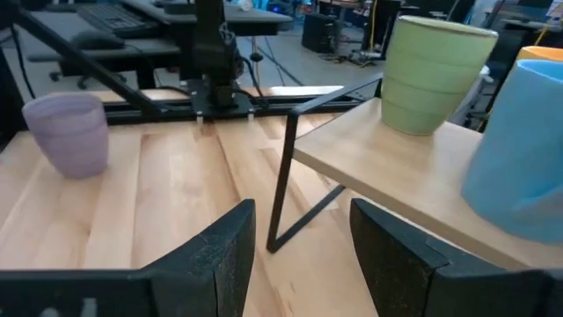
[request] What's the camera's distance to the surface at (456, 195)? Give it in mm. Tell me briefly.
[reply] From the viewpoint of this photo, the surface at (456, 195) is 224 mm away.
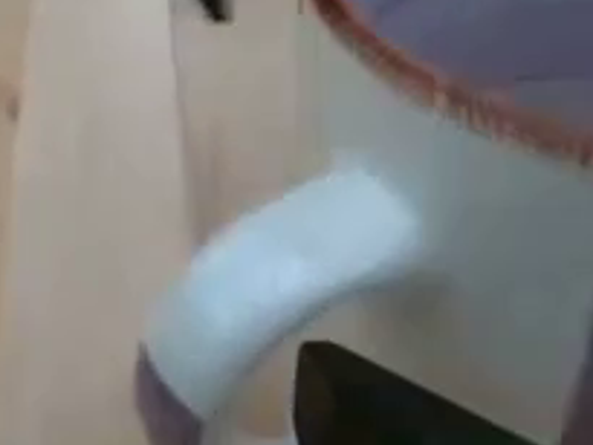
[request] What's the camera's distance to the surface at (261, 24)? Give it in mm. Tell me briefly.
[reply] From the viewpoint of this photo, the surface at (261, 24) is 292 mm away.
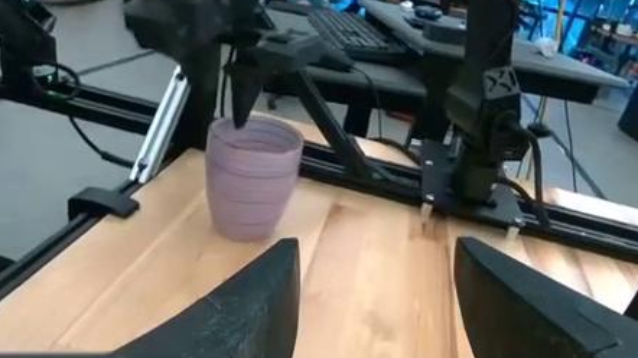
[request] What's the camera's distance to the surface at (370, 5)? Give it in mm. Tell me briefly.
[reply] From the viewpoint of this photo, the surface at (370, 5) is 1180 mm away.
